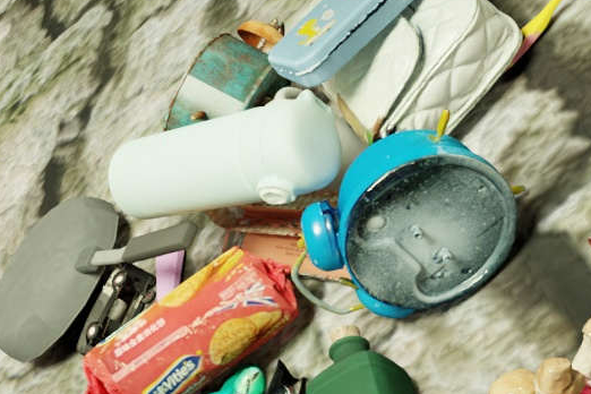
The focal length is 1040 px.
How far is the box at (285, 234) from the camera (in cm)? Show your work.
Edges: (205, 212), (349, 276)
Actual size across the line of sight: about 12.3 cm
Size in the image = sqrt((349 - 205)^2 + (276 - 212)^2) = 158 px
Depth = focal length * actual size / size in the image = 1040 * 12.3 / 158 = 81.0 cm
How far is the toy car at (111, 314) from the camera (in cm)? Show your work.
Edges: (134, 264), (82, 354)
Actual size across the line of sight: about 9.3 cm
Size in the image = sqrt((134 - 82)^2 + (354 - 264)^2) = 104 px
Depth = focal length * actual size / size in the image = 1040 * 9.3 / 104 = 93.0 cm
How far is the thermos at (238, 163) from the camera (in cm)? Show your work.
Edges: (111, 199), (338, 133)
Actual size across the line of sight: about 17.3 cm
Size in the image = sqrt((338 - 111)^2 + (199 - 133)^2) = 236 px
Depth = focal length * actual size / size in the image = 1040 * 17.3 / 236 = 76.2 cm
